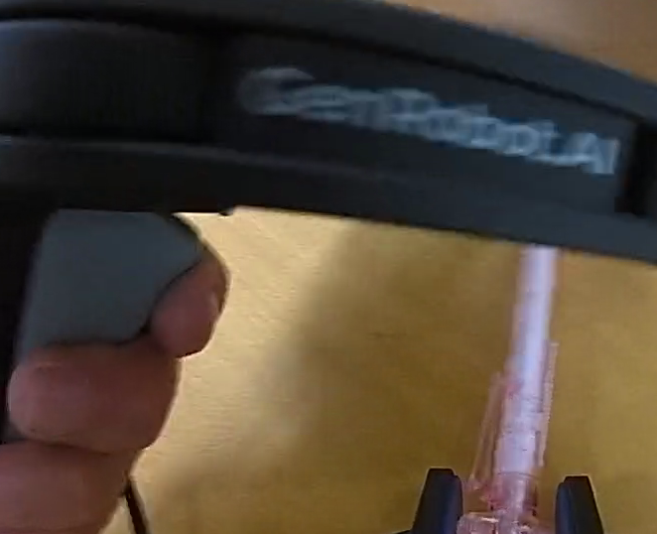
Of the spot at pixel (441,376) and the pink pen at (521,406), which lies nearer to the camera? the pink pen at (521,406)
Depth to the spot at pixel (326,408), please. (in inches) approx. 6.5 inches
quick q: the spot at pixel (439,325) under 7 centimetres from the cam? no
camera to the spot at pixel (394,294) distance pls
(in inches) approx. 7.0 inches
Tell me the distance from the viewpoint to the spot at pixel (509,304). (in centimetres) approx. 15.7 centimetres
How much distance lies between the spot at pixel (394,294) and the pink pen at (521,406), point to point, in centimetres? approx. 7.0 centimetres
